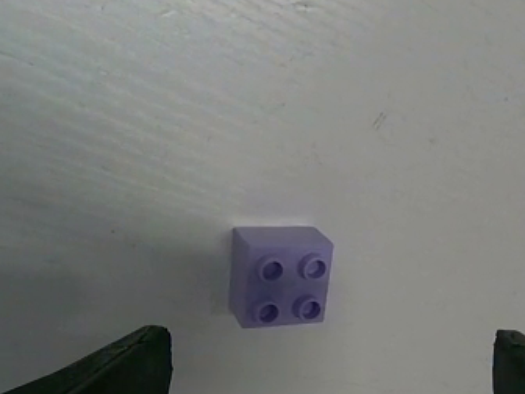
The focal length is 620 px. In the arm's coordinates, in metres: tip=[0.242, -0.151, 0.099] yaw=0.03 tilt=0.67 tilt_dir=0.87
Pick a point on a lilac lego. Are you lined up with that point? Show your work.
Lilac lego: at (280, 263)
Going straight down, the gripper lands at: (235, 247)
Offset right in the picture ≈ 0.013 m
Offset up in the picture ≈ -0.004 m
Picture right, in the arm's axes = (cos(yaw), sin(yaw)) = (cos(0.03), sin(0.03)) = (1.000, 0.030)
Picture up, in the arm's axes = (-sin(yaw), cos(yaw)) = (-0.030, 1.000)
Move = offset right × picture right + offset up × picture up = 0.013 × (1.000, 0.030) + (-0.004) × (-0.030, 1.000) = (0.013, -0.004) m
New position = tip + move = (0.242, -0.151) + (0.013, -0.004) = (0.255, -0.155) m
Distance to move = √(0.013² + (-0.004)²) = 0.014 m
Lined up (within 0.02 m)? 0.014 < 0.02, so yes
